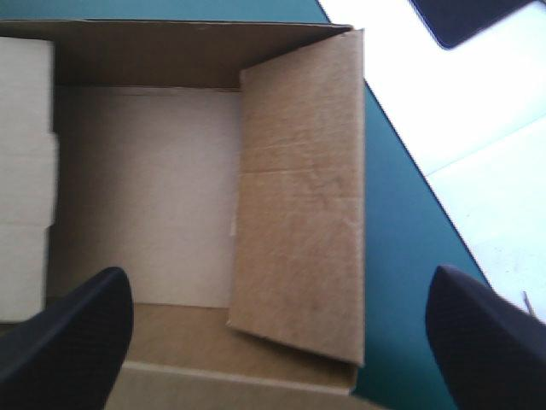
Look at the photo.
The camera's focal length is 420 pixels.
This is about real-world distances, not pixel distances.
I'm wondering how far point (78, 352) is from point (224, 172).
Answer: 10 inches or so.
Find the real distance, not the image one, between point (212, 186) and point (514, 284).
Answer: About 10 inches.
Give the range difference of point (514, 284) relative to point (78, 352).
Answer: Point (514, 284) sits 9 inches further back.
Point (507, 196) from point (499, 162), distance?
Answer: My estimate is 1 inch.
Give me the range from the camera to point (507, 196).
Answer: That's 13 inches.
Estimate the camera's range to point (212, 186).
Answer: Approximately 13 inches.
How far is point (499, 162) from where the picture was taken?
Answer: 13 inches from the camera.
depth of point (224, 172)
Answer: About 13 inches from the camera.
